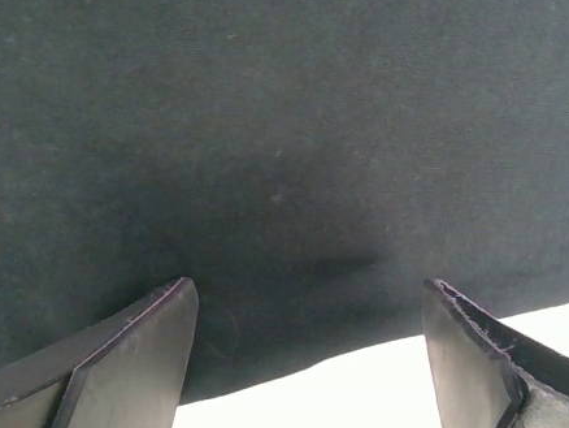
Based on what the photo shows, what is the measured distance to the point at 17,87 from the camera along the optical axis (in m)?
0.127

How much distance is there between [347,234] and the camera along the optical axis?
0.527ft

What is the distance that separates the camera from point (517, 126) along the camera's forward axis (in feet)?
0.531

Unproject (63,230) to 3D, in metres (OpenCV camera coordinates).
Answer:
(-0.058, 0.004, 0.140)

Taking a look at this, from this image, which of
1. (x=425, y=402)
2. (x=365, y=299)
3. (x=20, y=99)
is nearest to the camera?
(x=20, y=99)

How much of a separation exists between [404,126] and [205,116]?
0.060 m

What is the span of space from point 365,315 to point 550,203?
0.260 feet

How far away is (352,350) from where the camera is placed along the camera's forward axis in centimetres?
17.8

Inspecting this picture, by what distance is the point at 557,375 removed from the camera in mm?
76

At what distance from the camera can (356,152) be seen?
152 millimetres

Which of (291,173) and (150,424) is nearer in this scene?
(150,424)

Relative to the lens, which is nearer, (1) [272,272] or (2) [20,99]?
(2) [20,99]

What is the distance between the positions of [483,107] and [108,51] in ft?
0.364

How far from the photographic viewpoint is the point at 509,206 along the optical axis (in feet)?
0.566

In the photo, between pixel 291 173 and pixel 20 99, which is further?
pixel 291 173

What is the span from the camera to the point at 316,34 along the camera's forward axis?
13.7 cm

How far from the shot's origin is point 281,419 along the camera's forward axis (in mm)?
183

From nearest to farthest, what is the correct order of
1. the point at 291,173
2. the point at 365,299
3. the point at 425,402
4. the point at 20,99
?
the point at 20,99 < the point at 291,173 < the point at 365,299 < the point at 425,402

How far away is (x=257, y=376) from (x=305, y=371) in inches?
0.69

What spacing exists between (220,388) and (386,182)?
0.281 ft

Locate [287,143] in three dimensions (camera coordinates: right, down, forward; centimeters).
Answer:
(0.1, -2.0, 14.6)

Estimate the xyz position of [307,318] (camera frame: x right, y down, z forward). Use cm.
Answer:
(0.8, 3.4, 16.8)

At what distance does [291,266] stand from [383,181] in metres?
0.039
